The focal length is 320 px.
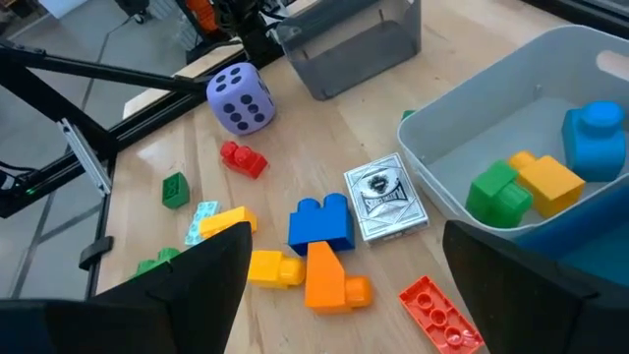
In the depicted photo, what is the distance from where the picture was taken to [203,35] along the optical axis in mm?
2442

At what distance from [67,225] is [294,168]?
236.7cm

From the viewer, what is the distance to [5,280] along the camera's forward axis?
6.591 feet

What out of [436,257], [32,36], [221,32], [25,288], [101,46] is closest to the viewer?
[436,257]

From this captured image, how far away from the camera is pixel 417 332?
0.266 metres

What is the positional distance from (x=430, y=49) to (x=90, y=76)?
0.550 m

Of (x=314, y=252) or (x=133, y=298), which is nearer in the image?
(x=133, y=298)

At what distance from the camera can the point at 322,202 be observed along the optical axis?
38.0 centimetres

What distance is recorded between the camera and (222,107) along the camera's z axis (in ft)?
1.503

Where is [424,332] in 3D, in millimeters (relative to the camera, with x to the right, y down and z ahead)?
(91, 129, 264)

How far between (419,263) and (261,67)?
1.568 ft

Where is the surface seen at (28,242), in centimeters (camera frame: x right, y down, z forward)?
(-198.7, 43.9, 217.0)

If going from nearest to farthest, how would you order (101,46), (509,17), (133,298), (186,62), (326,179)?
(133,298), (326,179), (509,17), (186,62), (101,46)

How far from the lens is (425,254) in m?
0.301

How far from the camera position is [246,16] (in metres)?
0.543

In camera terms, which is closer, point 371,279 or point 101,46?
point 371,279

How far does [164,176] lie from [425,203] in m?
0.422

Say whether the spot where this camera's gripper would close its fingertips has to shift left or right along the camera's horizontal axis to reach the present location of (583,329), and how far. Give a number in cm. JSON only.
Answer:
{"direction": "right", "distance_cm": 3.7}

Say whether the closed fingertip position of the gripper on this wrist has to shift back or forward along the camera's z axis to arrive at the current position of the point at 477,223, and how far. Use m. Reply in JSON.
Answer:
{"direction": "forward", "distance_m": 0.112}

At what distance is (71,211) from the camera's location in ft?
7.156

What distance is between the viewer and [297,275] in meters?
0.316

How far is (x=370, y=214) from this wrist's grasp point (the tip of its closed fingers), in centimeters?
22.2

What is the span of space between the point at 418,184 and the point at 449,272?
0.098 metres

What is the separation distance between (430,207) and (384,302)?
10.5cm

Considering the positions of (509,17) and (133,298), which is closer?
(133,298)

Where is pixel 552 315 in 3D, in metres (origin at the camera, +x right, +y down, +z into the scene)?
(0.047, 0.027, 0.062)

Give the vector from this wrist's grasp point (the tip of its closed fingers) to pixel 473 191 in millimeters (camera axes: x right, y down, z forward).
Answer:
(118, -8, 150)
